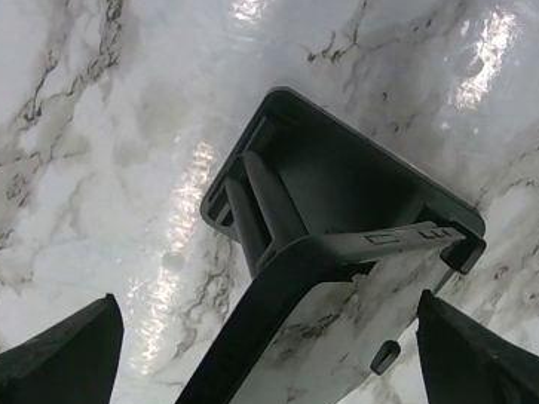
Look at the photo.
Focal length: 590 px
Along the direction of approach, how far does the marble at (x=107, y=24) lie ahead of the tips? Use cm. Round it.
14 centimeters
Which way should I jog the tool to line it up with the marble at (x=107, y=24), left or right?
left
